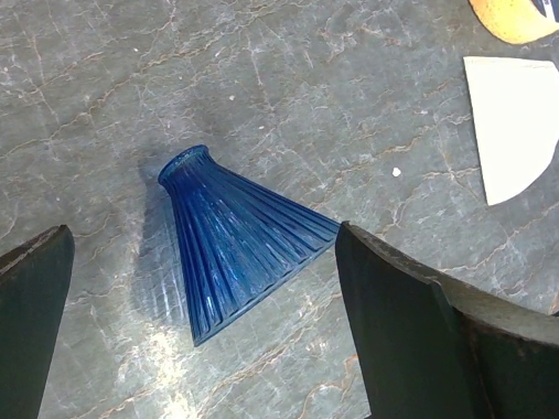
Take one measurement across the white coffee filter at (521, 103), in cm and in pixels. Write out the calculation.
Physical span ≈ 10.4 cm
Opposite edges: (514, 59), (534, 181)
Span in the image = √((534 - 514)² + (181 - 59)²) = 124 px
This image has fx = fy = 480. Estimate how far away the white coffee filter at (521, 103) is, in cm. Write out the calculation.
Depth = focal length × physical span / span in the image = 480 × 10.4 / 124 = 40.3 cm
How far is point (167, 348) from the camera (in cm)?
25.6
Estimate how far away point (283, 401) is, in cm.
28.3
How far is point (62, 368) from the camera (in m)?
0.233
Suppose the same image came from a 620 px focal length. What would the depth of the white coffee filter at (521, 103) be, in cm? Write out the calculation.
Depth = focal length × physical span / span in the image = 620 × 10.4 / 124 = 52.0 cm
